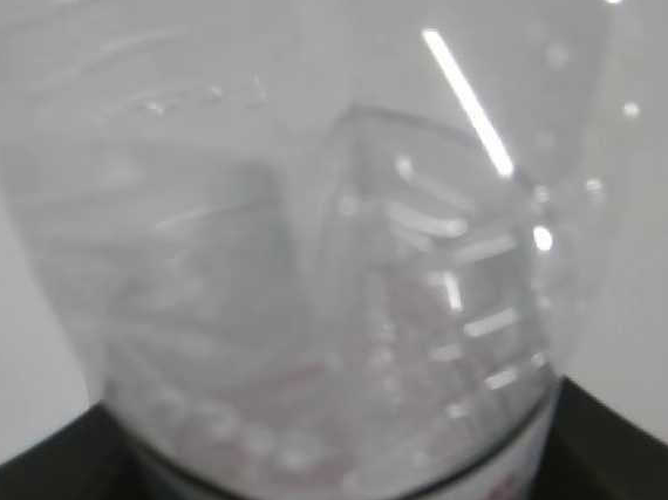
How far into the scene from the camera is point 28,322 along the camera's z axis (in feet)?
1.179

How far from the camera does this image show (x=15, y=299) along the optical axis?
1.157ft

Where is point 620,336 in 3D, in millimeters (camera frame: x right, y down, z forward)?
(155, 47, 313)

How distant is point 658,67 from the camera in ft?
1.106

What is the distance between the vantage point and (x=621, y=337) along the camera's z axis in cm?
31.3

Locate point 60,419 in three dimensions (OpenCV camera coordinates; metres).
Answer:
(-0.172, 0.106, 0.375)

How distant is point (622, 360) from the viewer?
312 millimetres

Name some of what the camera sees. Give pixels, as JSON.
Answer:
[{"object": "clear bottle", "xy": [320, 251]}]

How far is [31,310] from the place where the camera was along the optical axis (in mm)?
363

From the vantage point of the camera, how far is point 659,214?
32.2 centimetres

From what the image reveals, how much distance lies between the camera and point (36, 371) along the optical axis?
37.1 centimetres
